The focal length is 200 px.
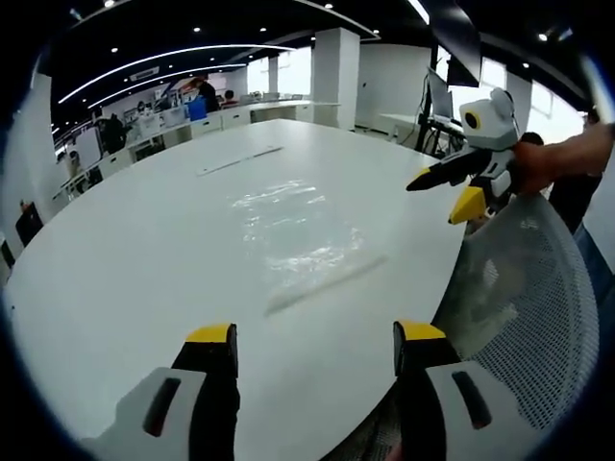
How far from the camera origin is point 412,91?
317.8 centimetres

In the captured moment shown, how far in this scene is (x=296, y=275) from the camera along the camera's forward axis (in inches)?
9.40

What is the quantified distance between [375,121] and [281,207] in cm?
475.0

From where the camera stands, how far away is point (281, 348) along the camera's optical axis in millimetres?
168

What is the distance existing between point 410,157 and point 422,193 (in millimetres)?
296

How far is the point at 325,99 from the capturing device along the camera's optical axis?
3.64 meters

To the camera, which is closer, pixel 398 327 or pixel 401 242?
pixel 398 327

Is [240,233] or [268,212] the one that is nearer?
[240,233]

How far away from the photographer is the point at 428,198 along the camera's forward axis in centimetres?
39.7

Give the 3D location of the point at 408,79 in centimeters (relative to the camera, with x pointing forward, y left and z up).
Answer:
(307.1, -207.0, 320.1)

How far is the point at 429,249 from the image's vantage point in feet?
0.90

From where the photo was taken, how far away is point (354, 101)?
12.037ft

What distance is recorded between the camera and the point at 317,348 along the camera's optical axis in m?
0.17

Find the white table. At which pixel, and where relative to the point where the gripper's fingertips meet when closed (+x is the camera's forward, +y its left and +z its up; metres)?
(144, 250), offset (0.132, 0.281, 0.015)

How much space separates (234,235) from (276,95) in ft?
15.26

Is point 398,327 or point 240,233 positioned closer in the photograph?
point 398,327

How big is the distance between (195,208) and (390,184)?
0.42 metres

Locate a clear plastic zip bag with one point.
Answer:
[298, 240]

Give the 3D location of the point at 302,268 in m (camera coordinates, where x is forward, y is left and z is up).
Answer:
(0.248, 0.012, -0.048)

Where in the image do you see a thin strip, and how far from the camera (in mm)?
(238, 161), 542 mm
